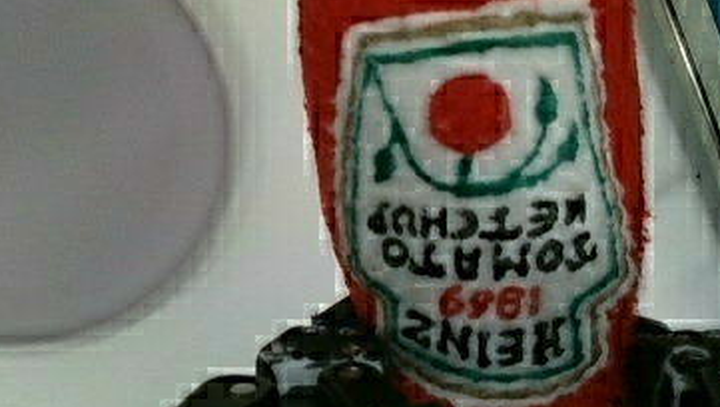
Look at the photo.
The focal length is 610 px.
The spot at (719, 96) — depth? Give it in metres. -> ~0.356 m
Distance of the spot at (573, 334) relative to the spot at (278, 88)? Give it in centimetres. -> ~27.7 cm
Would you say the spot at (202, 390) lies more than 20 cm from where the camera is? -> No
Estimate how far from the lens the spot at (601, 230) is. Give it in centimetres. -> ~11.9 cm
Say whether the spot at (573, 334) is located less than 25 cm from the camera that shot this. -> Yes
